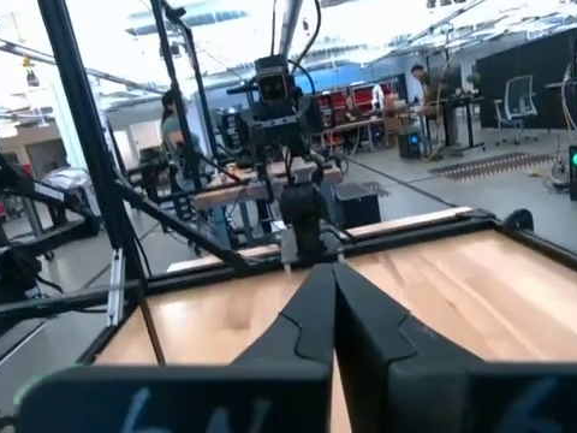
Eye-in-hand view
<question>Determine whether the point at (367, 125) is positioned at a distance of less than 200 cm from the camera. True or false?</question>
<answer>false</answer>
